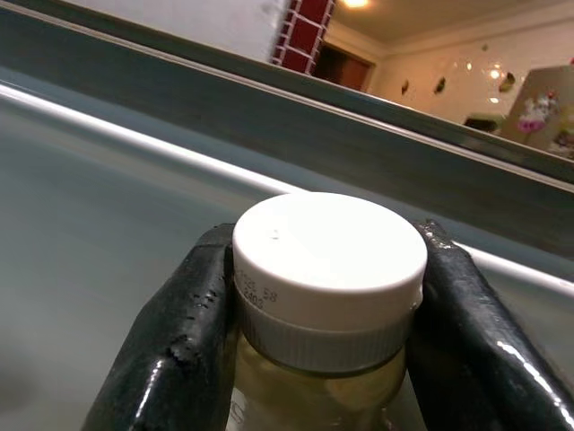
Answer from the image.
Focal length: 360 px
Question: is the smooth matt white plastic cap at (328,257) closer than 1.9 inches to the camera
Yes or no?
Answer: no

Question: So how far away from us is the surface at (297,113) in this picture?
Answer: 5.9 inches

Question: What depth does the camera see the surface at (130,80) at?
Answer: 6.1 inches

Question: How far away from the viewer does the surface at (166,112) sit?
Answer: 6.1 inches

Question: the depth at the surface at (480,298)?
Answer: 2.5 inches

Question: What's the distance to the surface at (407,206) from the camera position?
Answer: 6.0 inches

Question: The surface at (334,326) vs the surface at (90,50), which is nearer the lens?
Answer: the surface at (334,326)

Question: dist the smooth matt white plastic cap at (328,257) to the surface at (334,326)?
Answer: 0.5 inches

